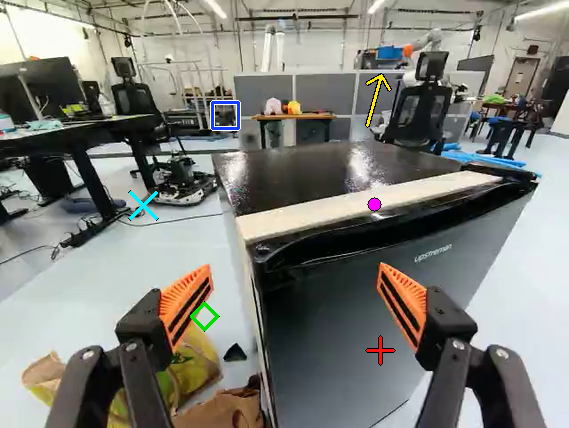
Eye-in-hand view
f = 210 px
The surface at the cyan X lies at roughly 2078 mm from the camera.
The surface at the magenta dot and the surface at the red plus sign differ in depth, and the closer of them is the surface at the magenta dot.
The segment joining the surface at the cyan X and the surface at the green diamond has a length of 1625 mm.
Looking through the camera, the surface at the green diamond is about 1010 mm away.
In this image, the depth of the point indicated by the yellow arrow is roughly 2661 mm.
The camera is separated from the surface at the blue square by 4978 mm.
